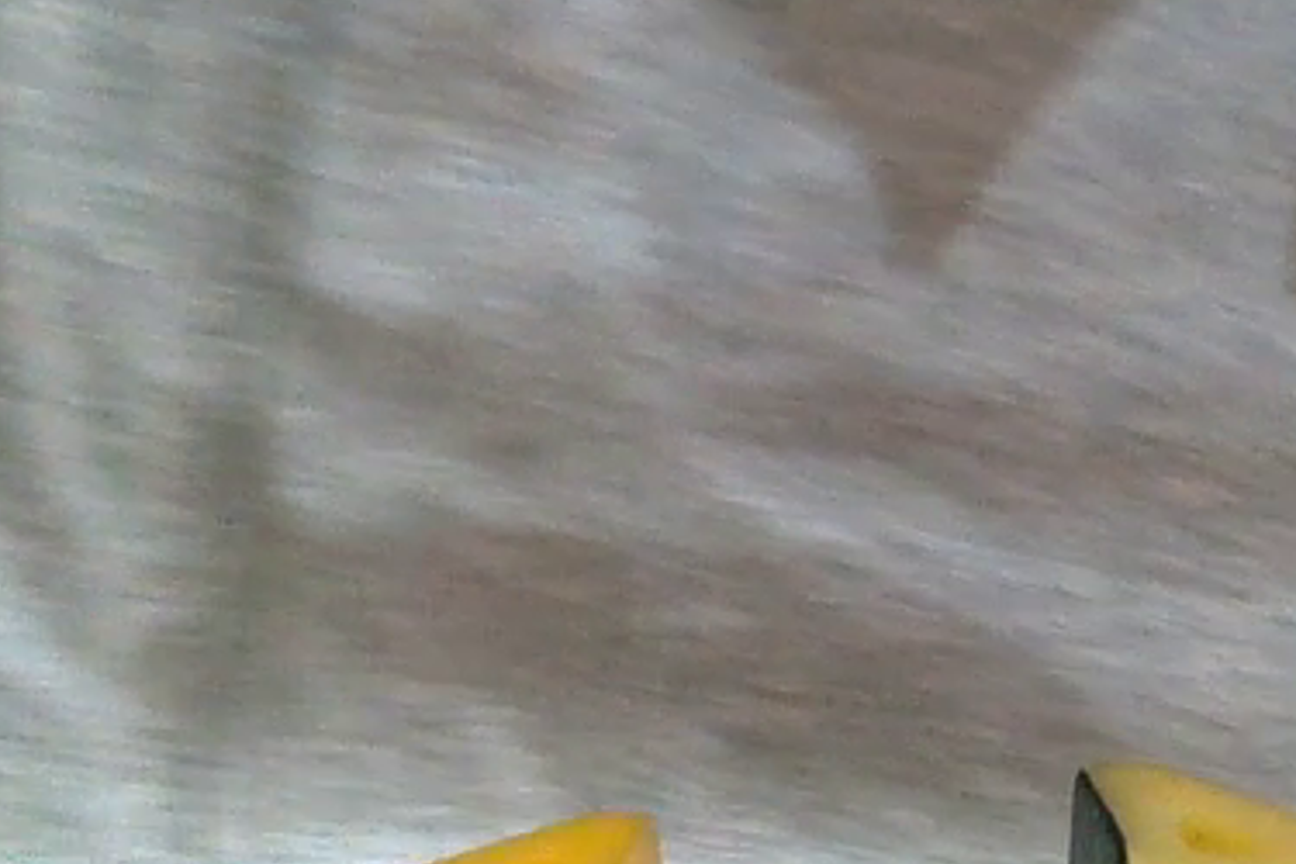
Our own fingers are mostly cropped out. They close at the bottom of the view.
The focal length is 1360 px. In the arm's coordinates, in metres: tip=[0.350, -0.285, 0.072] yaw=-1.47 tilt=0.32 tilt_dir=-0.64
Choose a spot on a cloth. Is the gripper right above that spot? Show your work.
Cloth: at (789, 181)
Spot straight below the gripper: (755, 548)
Gap right in the picture ≈ 0.005 m
Gap up in the picture ≈ 0.040 m
Picture right, in the arm's axes = (cos(yaw), sin(yaw)) = (cos(-1.47), sin(-1.47)) = (0.101, -0.995)
Picture up, in the arm's axes = (-sin(yaw), cos(yaw)) = (0.995, 0.101)
Move = gap right × picture right + gap up × picture up = 0.005 × (0.101, -0.995) + 0.040 × (0.995, 0.101) = (0.040, -0.001) m
Target = tip + move = (0.350, -0.285) + (0.040, -0.001) = (0.390, -0.286) m
Length of the move = √(0.040² + (-0.001)²) = 0.040 m
Lined up (within 0.02 m)? 0.040 ≥ 0.02, so no
